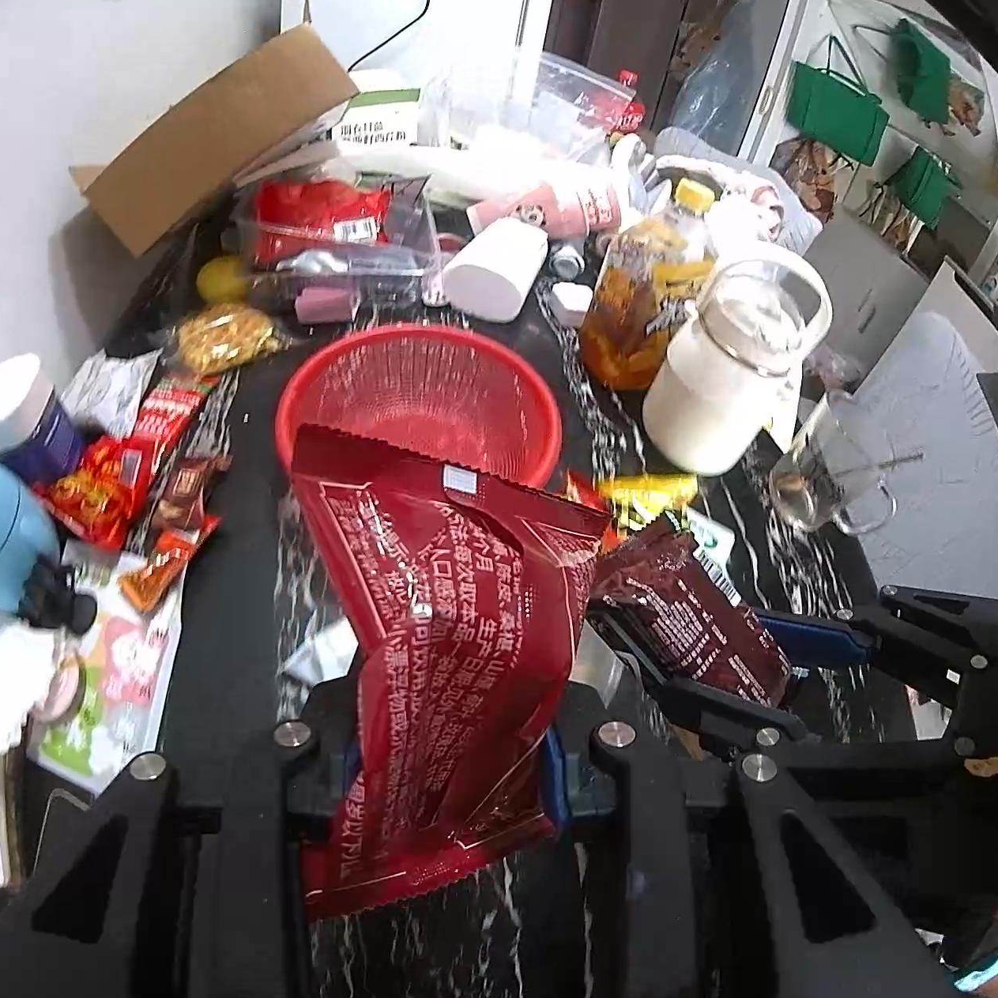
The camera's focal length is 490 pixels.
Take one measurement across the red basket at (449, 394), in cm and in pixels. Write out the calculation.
True size ≈ 17.8 cm
Edge pixels: (284, 392), (558, 412)
Size in pixels = √((558 - 284)² + (412 - 392)²) = 275 px
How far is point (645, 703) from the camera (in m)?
0.265
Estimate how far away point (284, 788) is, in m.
0.065
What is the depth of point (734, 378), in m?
0.284
